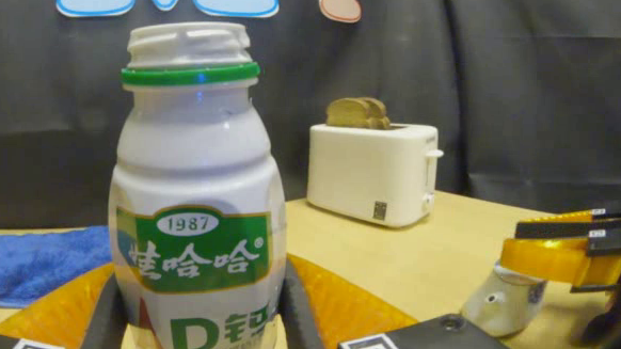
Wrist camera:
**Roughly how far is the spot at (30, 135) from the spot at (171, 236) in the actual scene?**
44.8 centimeters

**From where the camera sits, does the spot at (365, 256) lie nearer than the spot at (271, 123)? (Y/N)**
Y

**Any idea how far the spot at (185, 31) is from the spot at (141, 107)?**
2.5 centimeters

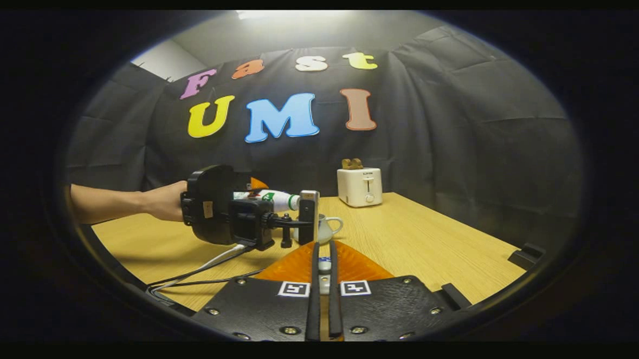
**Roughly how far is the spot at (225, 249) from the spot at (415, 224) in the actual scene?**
45.3 centimeters

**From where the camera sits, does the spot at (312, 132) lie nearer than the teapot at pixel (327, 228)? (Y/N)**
N

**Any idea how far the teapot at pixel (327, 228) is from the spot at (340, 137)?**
52.1 centimeters

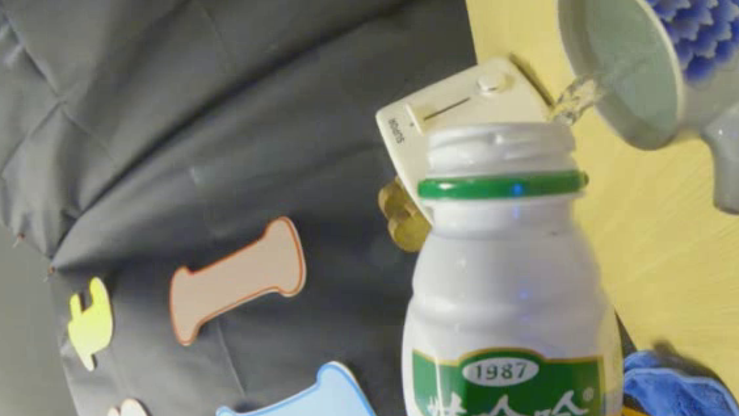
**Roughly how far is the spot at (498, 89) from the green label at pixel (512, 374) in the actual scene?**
35.2 centimeters

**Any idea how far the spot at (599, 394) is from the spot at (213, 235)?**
75.9 centimeters

